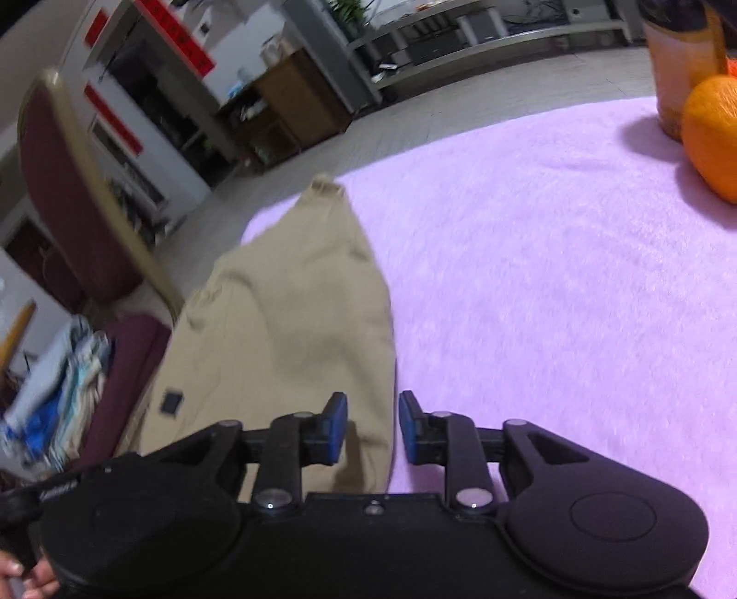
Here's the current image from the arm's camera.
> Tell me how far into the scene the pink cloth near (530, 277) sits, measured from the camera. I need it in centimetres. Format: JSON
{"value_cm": 16.6}
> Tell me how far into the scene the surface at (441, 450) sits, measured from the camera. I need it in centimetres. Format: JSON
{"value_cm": 8.7}
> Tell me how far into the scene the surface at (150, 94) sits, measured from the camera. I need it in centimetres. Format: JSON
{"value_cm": 259.4}
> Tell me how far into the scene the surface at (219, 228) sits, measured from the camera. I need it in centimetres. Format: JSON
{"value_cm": 207.1}
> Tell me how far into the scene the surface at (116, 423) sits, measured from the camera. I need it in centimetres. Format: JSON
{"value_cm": 32.0}
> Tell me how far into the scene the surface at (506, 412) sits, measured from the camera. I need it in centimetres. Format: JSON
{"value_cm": 13.3}
